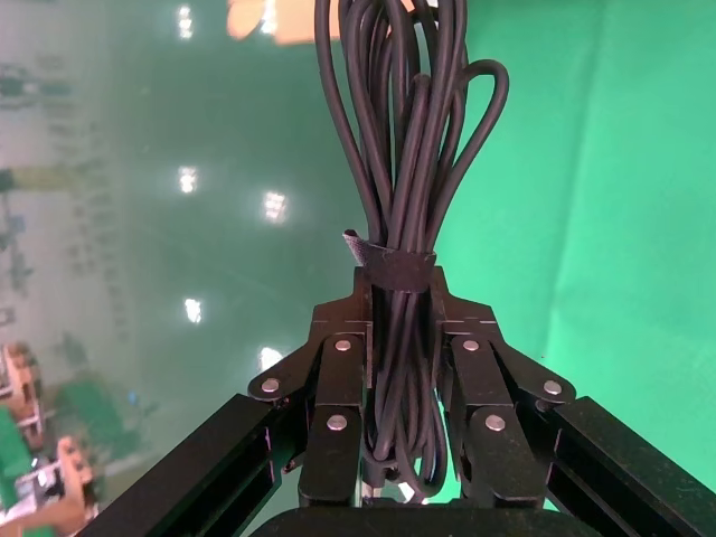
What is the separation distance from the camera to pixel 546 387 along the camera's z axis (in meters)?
0.106

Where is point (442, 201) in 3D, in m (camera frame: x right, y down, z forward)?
(0.025, -0.020, 0.145)

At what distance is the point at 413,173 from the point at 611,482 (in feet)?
0.293

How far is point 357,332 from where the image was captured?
12.8 cm

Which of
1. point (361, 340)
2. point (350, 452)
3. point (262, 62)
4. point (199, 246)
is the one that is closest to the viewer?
point (350, 452)

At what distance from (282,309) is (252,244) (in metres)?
0.087

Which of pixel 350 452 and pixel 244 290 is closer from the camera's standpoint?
pixel 350 452

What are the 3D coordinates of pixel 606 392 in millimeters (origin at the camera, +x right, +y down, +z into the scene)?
(175, 87, 334)

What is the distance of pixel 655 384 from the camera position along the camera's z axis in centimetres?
31.1

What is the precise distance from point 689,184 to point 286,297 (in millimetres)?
406

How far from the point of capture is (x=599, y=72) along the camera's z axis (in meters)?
0.296

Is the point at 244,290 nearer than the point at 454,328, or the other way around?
the point at 454,328

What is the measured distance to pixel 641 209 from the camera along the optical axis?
29.6cm

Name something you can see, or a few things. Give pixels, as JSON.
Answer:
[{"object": "data cable", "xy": [402, 134]}]

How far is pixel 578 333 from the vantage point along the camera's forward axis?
33.9 cm

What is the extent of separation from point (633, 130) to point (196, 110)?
49.9 cm

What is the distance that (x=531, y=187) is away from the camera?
0.340 m

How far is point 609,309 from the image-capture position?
12.66 inches
